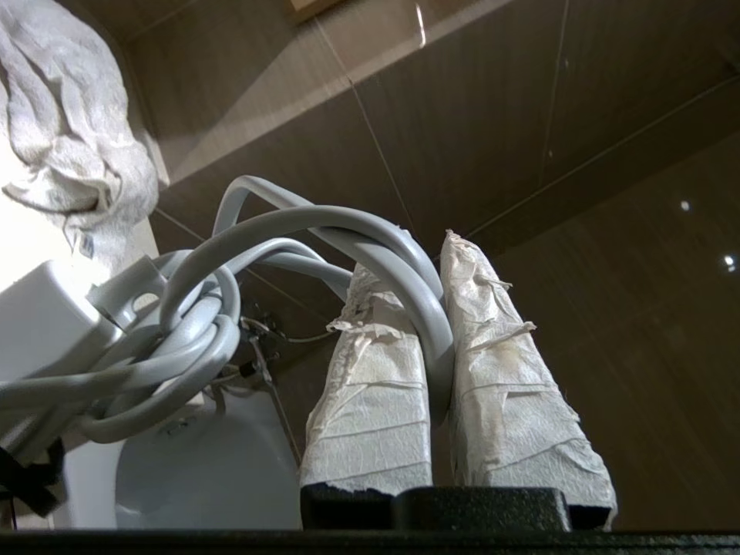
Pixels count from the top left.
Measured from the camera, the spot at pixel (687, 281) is 1.245 m away.
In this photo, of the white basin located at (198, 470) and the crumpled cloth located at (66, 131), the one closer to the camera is the crumpled cloth.
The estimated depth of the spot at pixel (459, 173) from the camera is 0.927 m.
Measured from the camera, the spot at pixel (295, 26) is 0.644 m away.
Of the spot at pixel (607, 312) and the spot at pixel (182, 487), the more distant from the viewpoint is the spot at pixel (607, 312).
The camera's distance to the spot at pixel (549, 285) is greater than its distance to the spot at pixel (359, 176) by 0.526 m.
